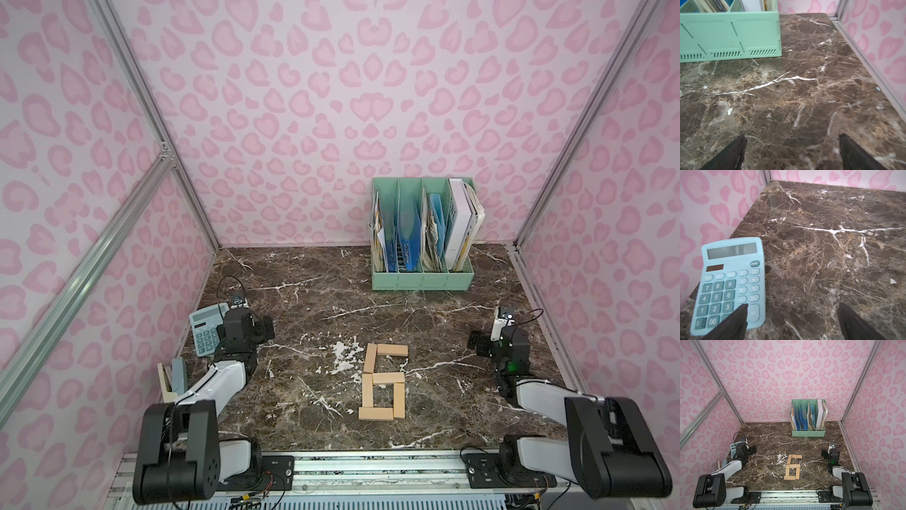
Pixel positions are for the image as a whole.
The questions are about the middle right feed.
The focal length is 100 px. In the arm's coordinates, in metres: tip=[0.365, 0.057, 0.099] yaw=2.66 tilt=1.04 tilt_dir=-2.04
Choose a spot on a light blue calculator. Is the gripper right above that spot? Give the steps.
Light blue calculator: pixel (730, 285)
Spot straight below the gripper: (794, 313)
Error right in the image ≈ -0.108 m
Error up in the image ≈ 0.038 m
Image right, in the arm's axes = (cos(yaw), sin(yaw)) = (cos(2.66), sin(2.66)) = (-0.886, 0.463)
Image up, in the arm's axes = (-sin(yaw), cos(yaw)) = (-0.463, -0.886)
Move = error right × image right + error up × image up = -0.108 × (-0.886, 0.463) + 0.038 × (-0.463, -0.886) = (0.078, -0.084) m
New position = tip + move = (0.365, 0.057) + (0.078, -0.084) = (0.443, -0.027) m
Distance to move = √(0.078² + (-0.084)²) = 0.115 m
Lined up (within 0.02 m)? 0.115 ≥ 0.02, so no
